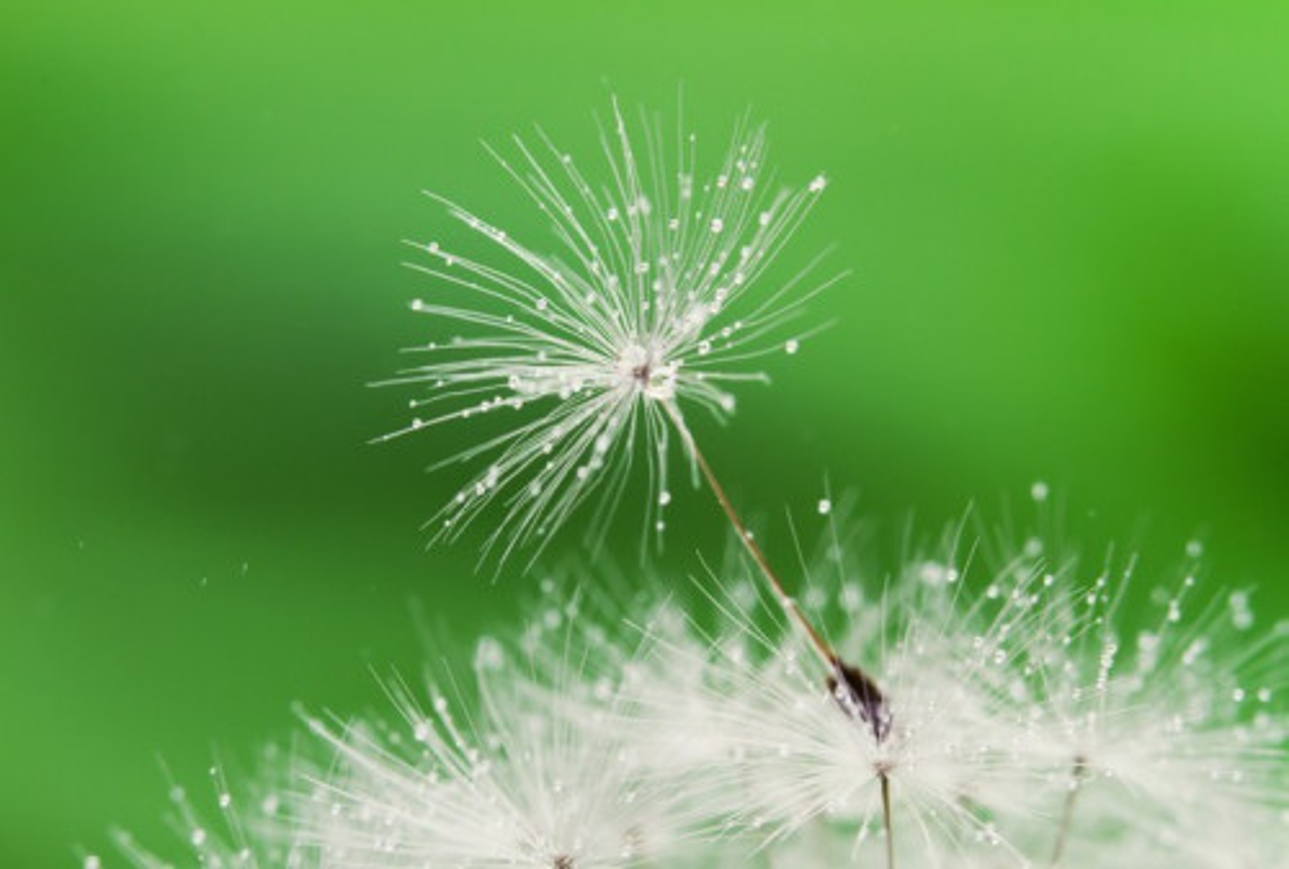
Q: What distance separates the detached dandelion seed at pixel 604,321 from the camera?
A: Roughly 59 mm
